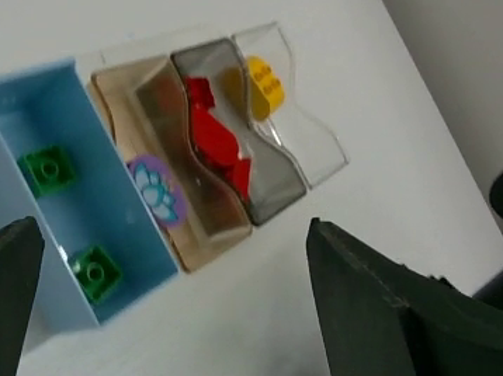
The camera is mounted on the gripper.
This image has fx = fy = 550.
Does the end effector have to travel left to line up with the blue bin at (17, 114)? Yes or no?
Yes.
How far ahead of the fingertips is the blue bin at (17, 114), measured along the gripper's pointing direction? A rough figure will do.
I'd say 22 cm.
